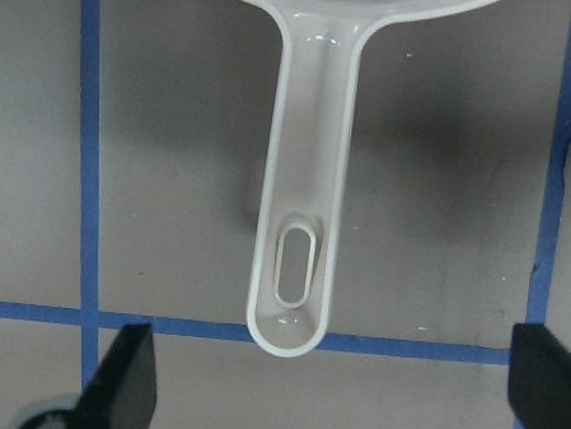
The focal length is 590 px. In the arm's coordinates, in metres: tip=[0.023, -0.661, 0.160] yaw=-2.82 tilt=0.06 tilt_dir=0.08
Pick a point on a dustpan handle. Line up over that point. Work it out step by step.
Dustpan handle: at (300, 214)
Going straight down, the gripper lands at: (334, 254)
Offset right in the picture ≈ -0.014 m
Offset up in the picture ≈ 0.013 m
Picture right, in the arm's axes = (cos(yaw), sin(yaw)) = (cos(-2.82), sin(-2.82)) = (-0.949, -0.316)
Picture up, in the arm's axes = (-sin(yaw), cos(yaw)) = (0.316, -0.949)
Move = offset right * picture right + offset up * picture up = -0.014 * (-0.949, -0.316) + 0.013 * (0.316, -0.949) = (0.017, -0.008) m
Target = tip + move = (0.023, -0.661) + (0.017, -0.008) = (0.040, -0.669) m
Distance to move = sqrt(0.017^2 + (-0.008)^2) = 0.019 m
Already lined up (within 0.02 m)? 0.019 < 0.02, so yes
